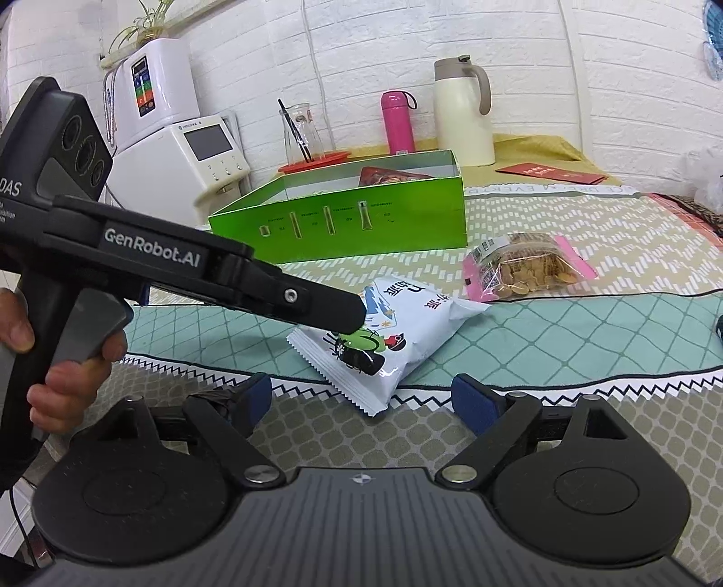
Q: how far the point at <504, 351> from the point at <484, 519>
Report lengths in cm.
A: About 14.7 centimetres
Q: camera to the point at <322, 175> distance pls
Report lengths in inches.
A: About 19.7 inches
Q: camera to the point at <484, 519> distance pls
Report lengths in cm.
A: About 4.2 centimetres
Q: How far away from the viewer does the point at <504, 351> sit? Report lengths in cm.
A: About 17.7 centimetres
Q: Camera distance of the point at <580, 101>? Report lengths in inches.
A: About 23.6 inches
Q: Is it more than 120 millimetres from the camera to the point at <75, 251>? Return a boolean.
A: False
